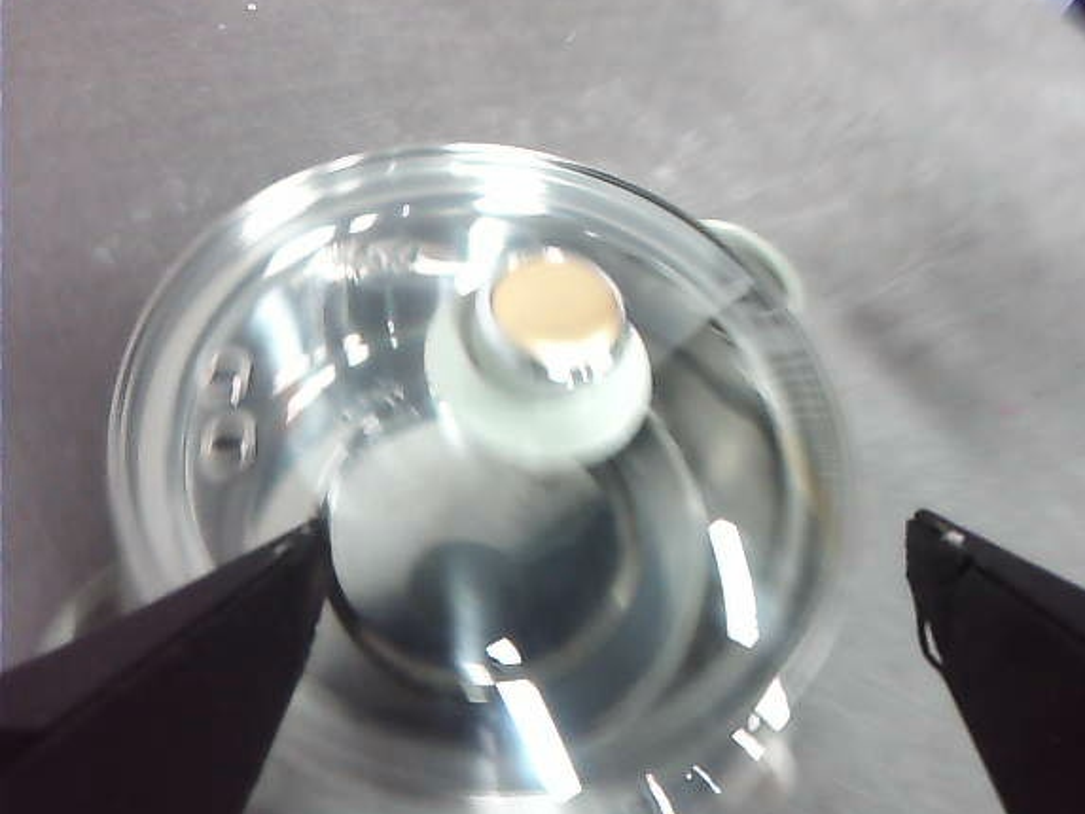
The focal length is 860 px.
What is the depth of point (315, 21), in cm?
57.0
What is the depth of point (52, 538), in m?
0.36
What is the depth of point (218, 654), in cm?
10.0
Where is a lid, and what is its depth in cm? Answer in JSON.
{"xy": [550, 415], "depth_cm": 25.5}
